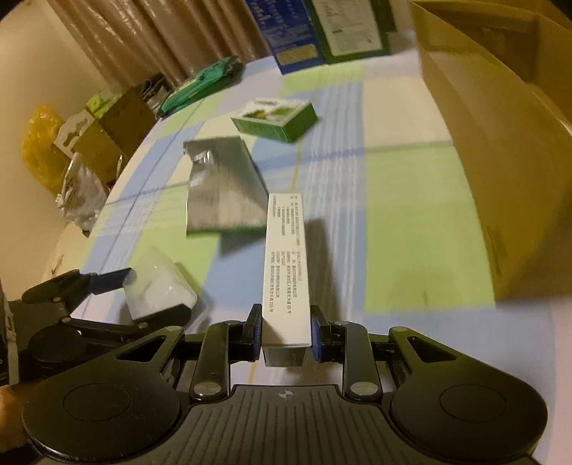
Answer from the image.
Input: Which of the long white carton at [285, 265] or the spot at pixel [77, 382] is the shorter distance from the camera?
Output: spot at pixel [77, 382]
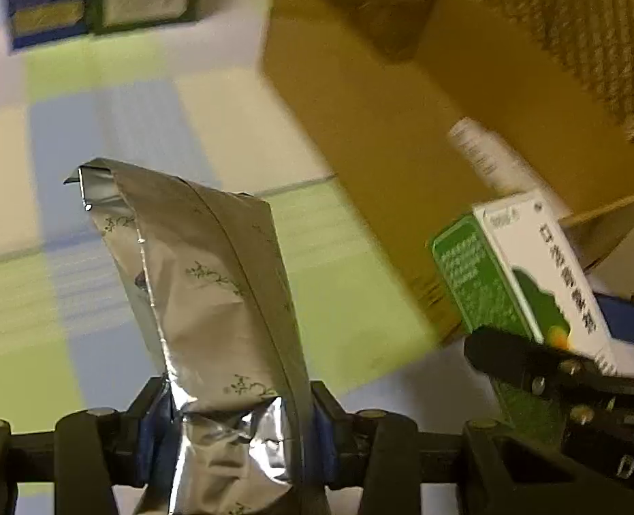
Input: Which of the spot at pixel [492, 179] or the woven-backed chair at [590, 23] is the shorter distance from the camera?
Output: spot at pixel [492, 179]
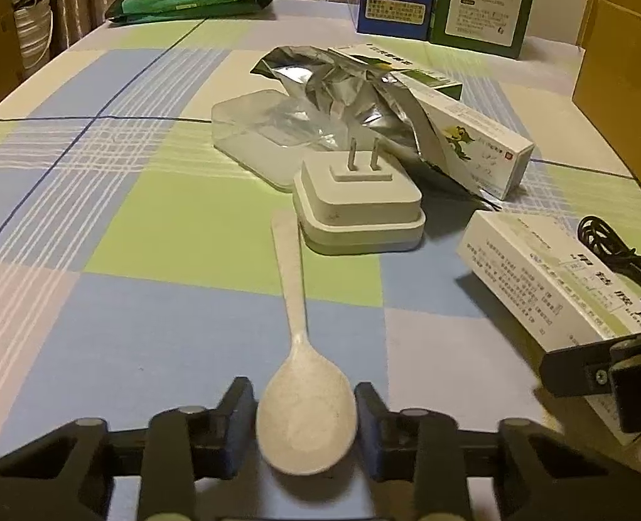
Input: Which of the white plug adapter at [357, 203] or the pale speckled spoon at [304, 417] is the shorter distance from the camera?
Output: pale speckled spoon
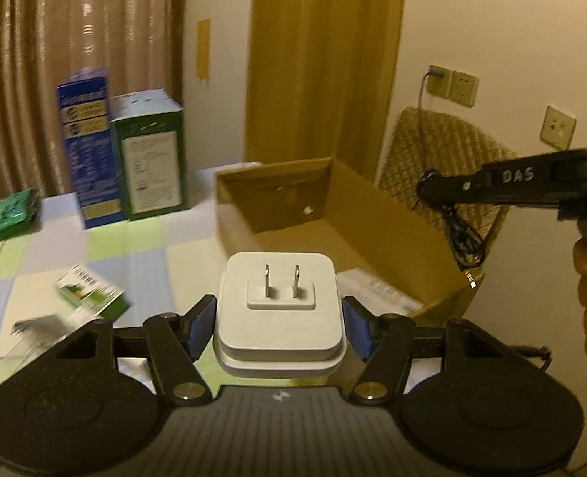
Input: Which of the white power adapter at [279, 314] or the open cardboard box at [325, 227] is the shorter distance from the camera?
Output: white power adapter
